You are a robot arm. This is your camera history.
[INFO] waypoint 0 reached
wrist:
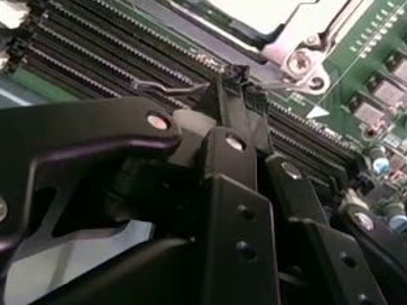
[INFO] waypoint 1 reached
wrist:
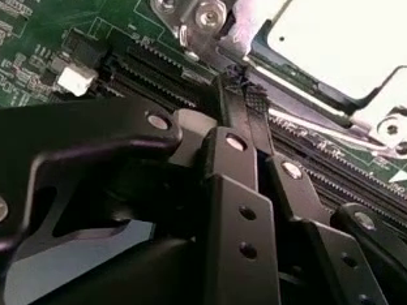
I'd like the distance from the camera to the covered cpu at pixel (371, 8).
The depth of the covered cpu at pixel (371, 8) is 144 mm.
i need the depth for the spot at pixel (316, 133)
Judging by eye, the spot at pixel (316, 133) is 176 mm from the camera.
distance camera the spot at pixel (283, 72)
The spot at pixel (283, 72) sits 162 mm from the camera.
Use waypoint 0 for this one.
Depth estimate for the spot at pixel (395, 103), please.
The spot at pixel (395, 103) is at a depth of 191 mm.
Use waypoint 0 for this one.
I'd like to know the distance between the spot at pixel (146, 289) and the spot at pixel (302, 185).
The Euclidean distance from the spot at pixel (146, 289) to the spot at pixel (302, 185) measures 56 mm.
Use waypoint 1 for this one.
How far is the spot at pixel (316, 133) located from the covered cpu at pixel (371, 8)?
The segment joining the spot at pixel (316, 133) and the covered cpu at pixel (371, 8) has a length of 47 mm.
